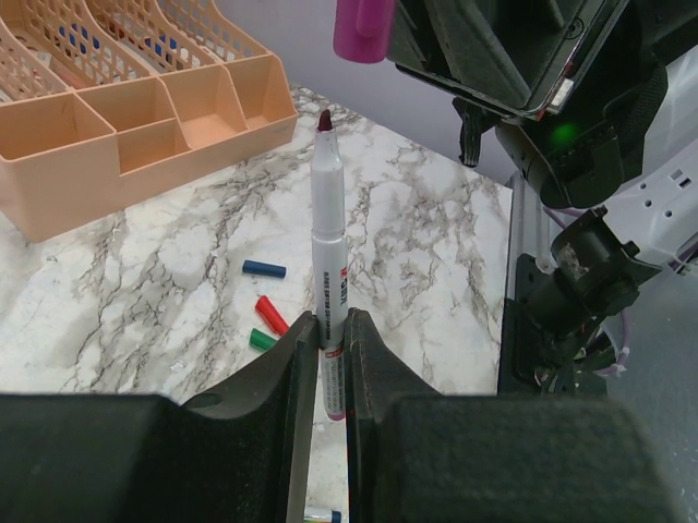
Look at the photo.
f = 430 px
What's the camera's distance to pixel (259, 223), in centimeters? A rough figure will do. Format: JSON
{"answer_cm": 46}
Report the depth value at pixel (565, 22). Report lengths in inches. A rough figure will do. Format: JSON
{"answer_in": 5}
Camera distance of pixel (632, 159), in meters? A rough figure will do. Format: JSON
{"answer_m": 0.25}
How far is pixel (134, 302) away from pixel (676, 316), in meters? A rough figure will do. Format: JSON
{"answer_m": 0.69}
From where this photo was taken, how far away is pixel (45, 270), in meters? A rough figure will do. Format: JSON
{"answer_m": 0.35}
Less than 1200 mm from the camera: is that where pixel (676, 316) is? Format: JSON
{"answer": true}
